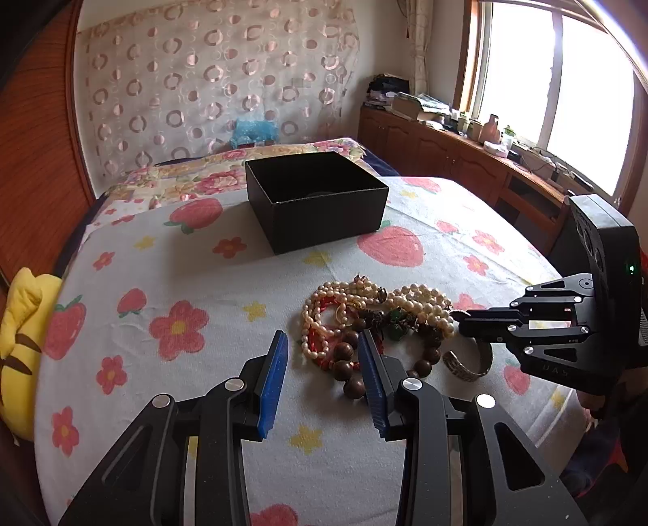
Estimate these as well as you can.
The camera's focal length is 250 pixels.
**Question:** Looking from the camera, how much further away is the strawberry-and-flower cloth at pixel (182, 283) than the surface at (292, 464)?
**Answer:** Approximately 0.091 m.

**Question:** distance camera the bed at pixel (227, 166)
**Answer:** Somewhere near 1.101 m.

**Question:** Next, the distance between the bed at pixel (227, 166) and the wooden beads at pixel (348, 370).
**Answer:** Best guess: 1.236 m.

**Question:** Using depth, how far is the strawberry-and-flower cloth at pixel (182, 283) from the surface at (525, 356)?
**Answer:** About 0.281 m apart.

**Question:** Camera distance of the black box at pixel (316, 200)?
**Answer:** 0.214 m from the camera.

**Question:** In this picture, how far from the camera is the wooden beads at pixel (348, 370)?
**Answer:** It's roughly 0.149 m from the lens.

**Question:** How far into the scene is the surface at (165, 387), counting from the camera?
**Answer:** Around 0.136 m.

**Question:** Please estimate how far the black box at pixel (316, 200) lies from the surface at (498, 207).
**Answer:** Best guess: 1.351 m.

